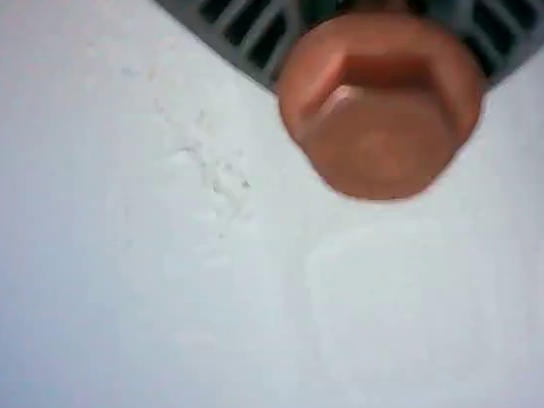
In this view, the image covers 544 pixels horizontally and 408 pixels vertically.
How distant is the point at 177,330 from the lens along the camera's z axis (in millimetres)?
225

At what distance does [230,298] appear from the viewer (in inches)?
9.30

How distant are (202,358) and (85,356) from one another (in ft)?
0.18

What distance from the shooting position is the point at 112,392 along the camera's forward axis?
0.21m

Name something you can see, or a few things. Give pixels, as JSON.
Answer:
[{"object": "bolt", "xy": [382, 109]}]

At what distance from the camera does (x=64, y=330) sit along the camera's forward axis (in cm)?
20.9

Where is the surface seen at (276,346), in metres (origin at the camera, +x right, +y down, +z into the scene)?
(0.002, 0.076, 0.241)

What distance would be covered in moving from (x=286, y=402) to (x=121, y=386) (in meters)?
0.09

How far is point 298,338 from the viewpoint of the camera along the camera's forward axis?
0.24m

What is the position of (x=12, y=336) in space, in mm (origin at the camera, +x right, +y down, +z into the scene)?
(-119, 61, 201)

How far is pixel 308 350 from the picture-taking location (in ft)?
0.81

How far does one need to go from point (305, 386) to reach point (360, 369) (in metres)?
0.03

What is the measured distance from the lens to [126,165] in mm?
227

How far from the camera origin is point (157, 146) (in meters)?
0.23

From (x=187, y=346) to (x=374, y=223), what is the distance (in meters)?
0.13
